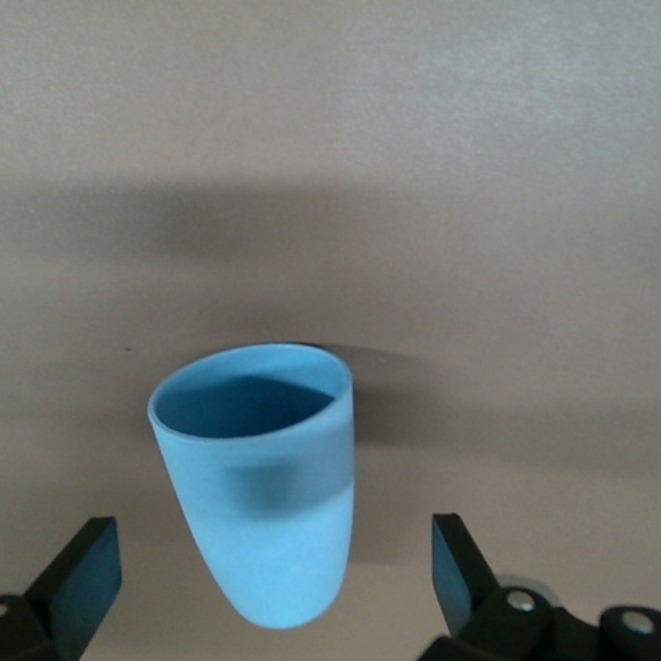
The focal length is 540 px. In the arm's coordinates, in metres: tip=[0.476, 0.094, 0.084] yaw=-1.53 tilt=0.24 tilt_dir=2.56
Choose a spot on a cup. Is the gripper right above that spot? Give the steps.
Cup: pixel (265, 482)
Spot straight below the gripper: (294, 466)
Error right in the picture ≈ -0.010 m
Error up in the picture ≈ -0.006 m
Picture right, in the arm's axes = (cos(yaw), sin(yaw)) = (cos(-1.53), sin(-1.53)) = (0.041, -0.999)
Picture up, in the arm's axes = (-sin(yaw), cos(yaw)) = (0.999, 0.041)
Move = error right × picture right + error up × picture up = -0.010 × (0.041, -0.999) + (-0.006) × (0.999, 0.041) = (-0.006, 0.010) m
Goal = tip + move = (0.476, 0.094) + (-0.006, 0.010) = (0.470, 0.104) m
Distance to move = √((-0.006)² + 0.010²) = 0.012 m
Lined up (within 0.02 m)? 0.012 < 0.02, so yes
